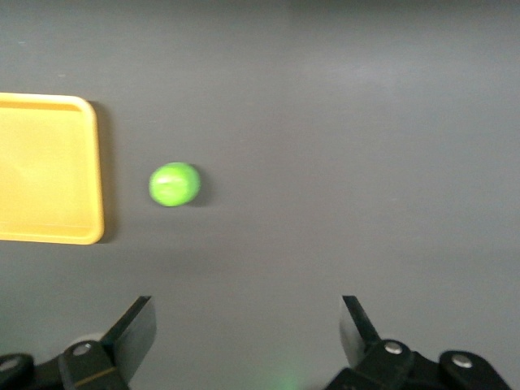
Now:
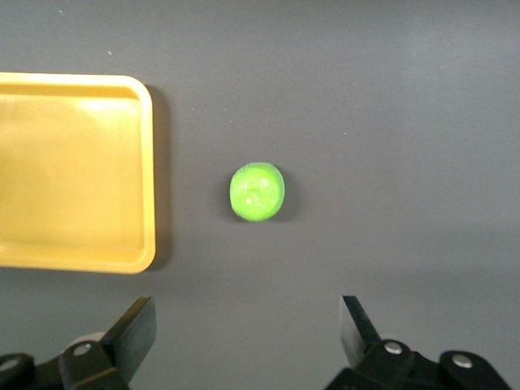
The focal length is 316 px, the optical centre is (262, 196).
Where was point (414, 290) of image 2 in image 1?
[299, 258]
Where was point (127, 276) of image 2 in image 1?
[83, 247]
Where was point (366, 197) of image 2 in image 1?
[260, 188]
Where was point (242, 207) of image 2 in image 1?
[159, 196]
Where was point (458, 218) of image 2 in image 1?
[329, 205]
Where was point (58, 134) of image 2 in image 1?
[24, 138]
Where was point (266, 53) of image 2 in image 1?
[181, 78]
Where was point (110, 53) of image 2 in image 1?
[61, 75]
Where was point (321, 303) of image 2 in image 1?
[230, 267]
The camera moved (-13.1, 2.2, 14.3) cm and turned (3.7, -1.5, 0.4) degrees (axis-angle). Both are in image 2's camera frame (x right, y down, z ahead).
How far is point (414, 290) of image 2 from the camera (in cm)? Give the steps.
Match in image 1: (299, 258)
Lens distortion: small
Without the rotation = (299, 258) rotated by (-3.7, 1.5, -0.4) degrees = (309, 279)
Parallax in x = 309 − 414 = -105 px
Pixels from centre = 309 − 262 = 47 px
Depth = (focal length × move right − pixels from centre × move ahead) ÷ parallax = (316 × (-13.1) − 47 × 14.3) ÷ (-105) = (-4139.6 − 672.1) ÷ (-105) = -4811.7 ÷ (-105) = 45.8 cm
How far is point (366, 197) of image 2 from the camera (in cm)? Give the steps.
Match in image 1: (260, 188)
Lens distortion: small
Without the rotation = (260, 188) rotated by (-3.7, 1.5, -0.4) degrees = (268, 208)
Parallax in x = 268 − 366 = -98 px
Pixels from centre = 268 − 262 = 6 px
Depth = (focal length × move right − pixels from centre × move ahead) ÷ parallax = (316 × (-13.1) − 6 × 14.3) ÷ (-98) = (-4139.6 − 85.8) ÷ (-98) = -4225.4 ÷ (-98) = 43.1 cm
